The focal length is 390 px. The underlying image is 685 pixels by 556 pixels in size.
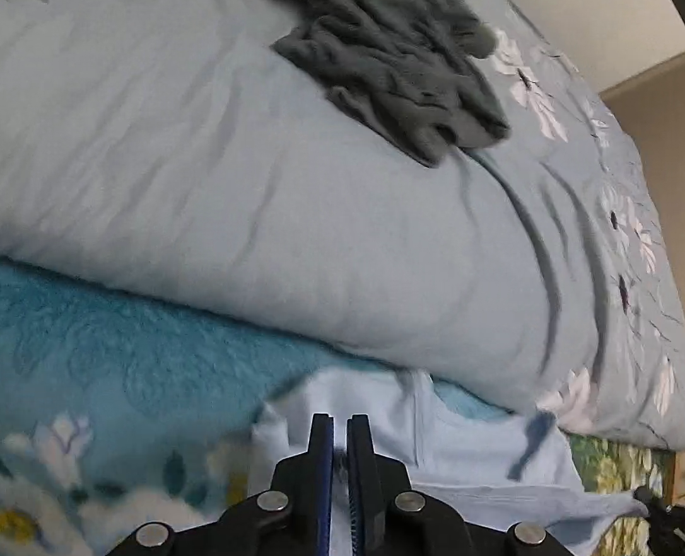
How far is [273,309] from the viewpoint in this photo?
0.181 meters

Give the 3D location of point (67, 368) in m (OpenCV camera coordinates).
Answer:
(-0.134, 0.041, 0.152)

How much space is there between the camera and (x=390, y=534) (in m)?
0.067

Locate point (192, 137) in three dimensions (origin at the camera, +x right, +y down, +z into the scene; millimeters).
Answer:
(-75, -73, 179)

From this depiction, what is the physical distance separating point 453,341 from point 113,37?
0.284 meters

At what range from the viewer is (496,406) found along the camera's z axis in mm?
265

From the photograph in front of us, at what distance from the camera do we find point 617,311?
1.245ft

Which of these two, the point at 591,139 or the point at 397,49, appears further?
the point at 591,139

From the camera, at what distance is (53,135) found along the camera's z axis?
0.135 metres

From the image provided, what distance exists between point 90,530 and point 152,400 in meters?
0.079

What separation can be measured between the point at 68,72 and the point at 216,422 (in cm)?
20.6

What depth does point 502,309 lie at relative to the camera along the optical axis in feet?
0.874

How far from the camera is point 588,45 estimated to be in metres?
1.003

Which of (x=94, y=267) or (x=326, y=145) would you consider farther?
(x=326, y=145)

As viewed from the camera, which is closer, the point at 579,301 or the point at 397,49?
the point at 397,49

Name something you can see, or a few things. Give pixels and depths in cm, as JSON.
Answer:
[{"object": "duvet", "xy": [202, 163], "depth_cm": 17.7}]

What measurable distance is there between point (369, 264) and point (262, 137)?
3.61 inches

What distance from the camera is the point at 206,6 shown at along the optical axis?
21.9 cm
